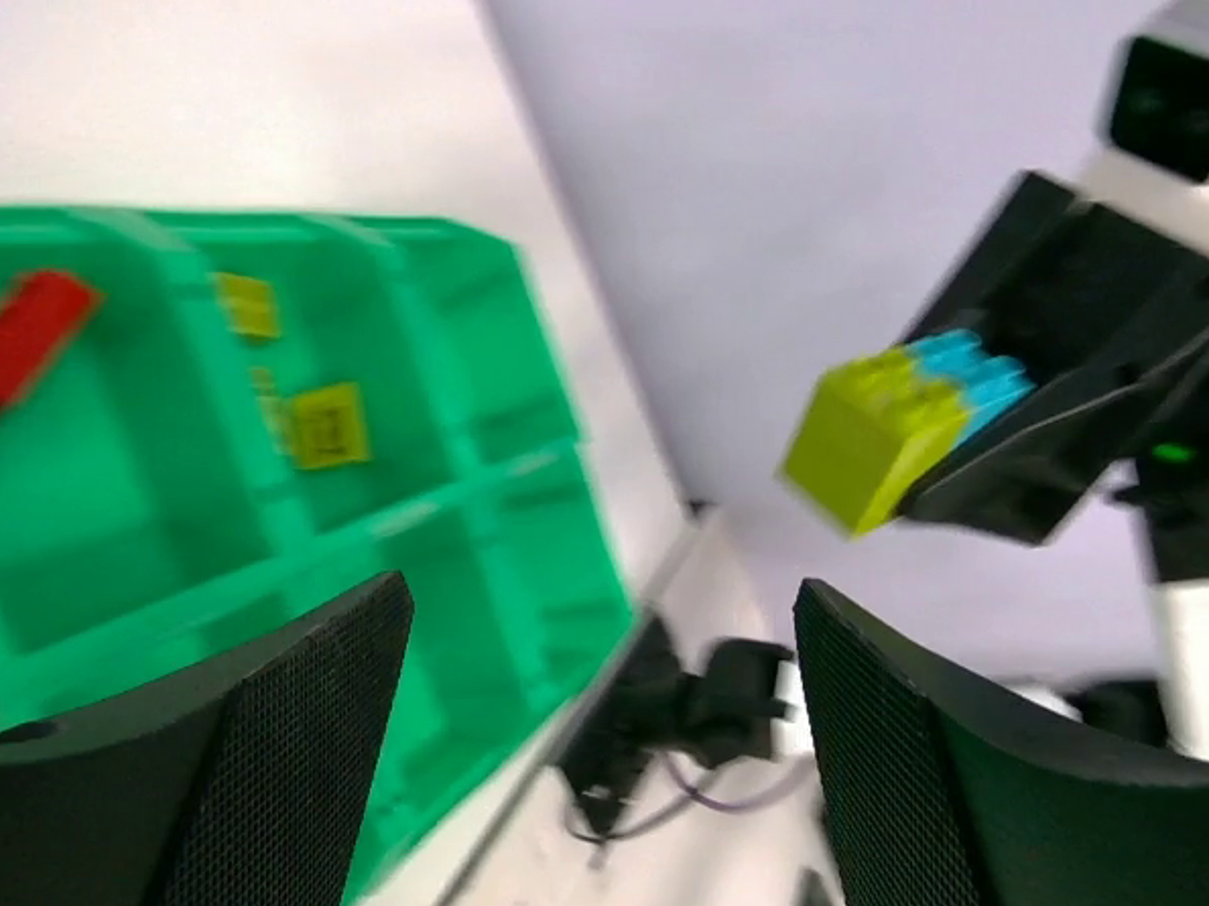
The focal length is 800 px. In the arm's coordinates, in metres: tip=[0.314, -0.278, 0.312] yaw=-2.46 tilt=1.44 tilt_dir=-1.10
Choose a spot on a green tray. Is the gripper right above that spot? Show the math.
Green tray: pixel (155, 533)
Going straight down, the gripper lands at: (53, 695)
Gap right in the picture ~ 0.047 m
Gap up in the picture ~ 0.089 m
Picture right, in the arm's axes = (cos(yaw), sin(yaw)) = (cos(-2.46), sin(-2.46)) = (-0.777, -0.630)
Picture up, in the arm's axes = (-sin(yaw), cos(yaw)) = (0.630, -0.777)
Move = gap right * picture right + gap up * picture up = 0.047 * (-0.777, -0.630) + 0.089 * (0.630, -0.777) = (0.020, -0.099) m
New position = tip + move = (0.314, -0.278) + (0.020, -0.099) = (0.334, -0.377) m
Length of the move = sqrt(0.020**2 + (-0.099)**2) = 0.101 m
Lined up (within 0.02 m)? 0.101 >= 0.02, so no
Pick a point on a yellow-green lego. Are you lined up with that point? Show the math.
Yellow-green lego: pixel (882, 421)
Going straight down, the gripper lands at: (53, 695)
Gap right in the picture ~ 0.065 m
Gap up in the picture ~ 0.056 m
Picture right, in the arm's axes = (cos(yaw), sin(yaw)) = (cos(-2.46), sin(-2.46)) = (-0.777, -0.630)
Picture up, in the arm's axes = (-sin(yaw), cos(yaw)) = (0.630, -0.777)
Move = gap right * picture right + gap up * picture up = 0.065 * (-0.777, -0.630) + 0.056 * (0.630, -0.777) = (-0.015, -0.084) m
New position = tip + move = (0.314, -0.278) + (-0.015, -0.084) = (0.299, -0.362) m
Length of the move = sqrt((-0.015)**2 + (-0.084)**2) = 0.085 m
Lined up (within 0.02 m)? 0.085 >= 0.02, so no
